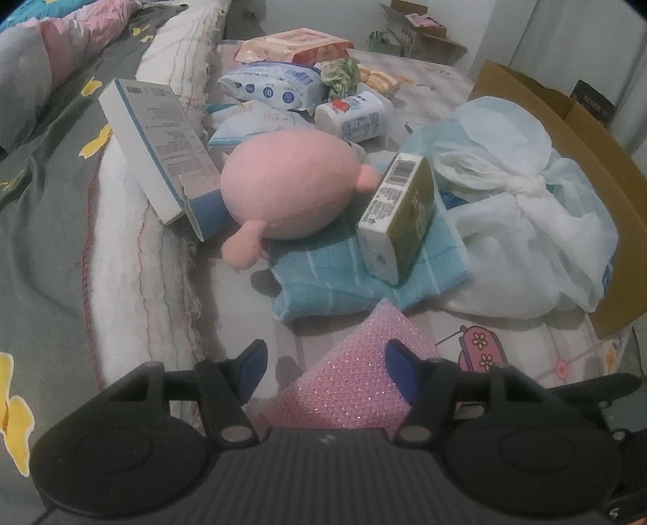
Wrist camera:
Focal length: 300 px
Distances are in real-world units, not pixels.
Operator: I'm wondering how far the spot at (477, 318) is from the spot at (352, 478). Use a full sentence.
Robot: The real-world distance between the spot at (352, 478) and the spot at (477, 318) is approximately 21.6 centimetres.
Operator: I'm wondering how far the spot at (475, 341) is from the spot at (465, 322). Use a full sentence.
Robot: The real-world distance between the spot at (465, 322) and the spot at (475, 341) is approximately 1.8 centimetres.
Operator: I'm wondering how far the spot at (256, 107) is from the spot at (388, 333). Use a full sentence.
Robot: The real-world distance between the spot at (388, 333) and the spot at (256, 107) is approximately 23.5 centimetres.
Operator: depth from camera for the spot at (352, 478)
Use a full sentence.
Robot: The camera is separated from the spot at (352, 478) by 4.7 centimetres.
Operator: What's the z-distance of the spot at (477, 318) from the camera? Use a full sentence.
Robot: The image puts the spot at (477, 318) at a depth of 22.8 centimetres.
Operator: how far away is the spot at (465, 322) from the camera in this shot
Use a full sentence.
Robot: From where the picture was taken, the spot at (465, 322) is about 22.5 centimetres away.
